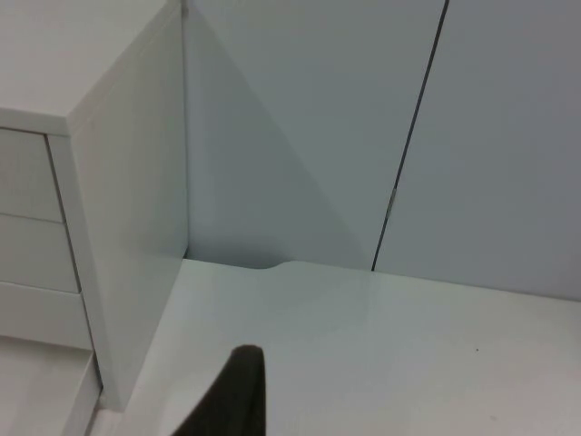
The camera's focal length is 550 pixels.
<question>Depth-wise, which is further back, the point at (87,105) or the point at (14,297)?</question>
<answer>the point at (14,297)</answer>
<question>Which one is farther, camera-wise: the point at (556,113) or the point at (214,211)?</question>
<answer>the point at (214,211)</answer>
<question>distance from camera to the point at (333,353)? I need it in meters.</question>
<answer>around 0.644m</answer>
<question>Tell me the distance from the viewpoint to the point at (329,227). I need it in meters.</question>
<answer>around 0.716m</answer>
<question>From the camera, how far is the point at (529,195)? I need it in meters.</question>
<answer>around 0.655m</answer>
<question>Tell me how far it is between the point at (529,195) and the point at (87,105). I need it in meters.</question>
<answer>around 0.506m</answer>
